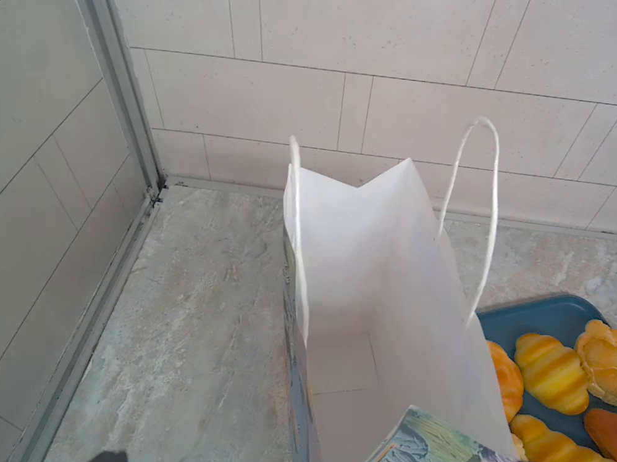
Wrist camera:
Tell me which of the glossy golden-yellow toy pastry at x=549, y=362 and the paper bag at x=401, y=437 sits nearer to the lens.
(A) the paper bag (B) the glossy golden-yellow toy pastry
(A) the paper bag

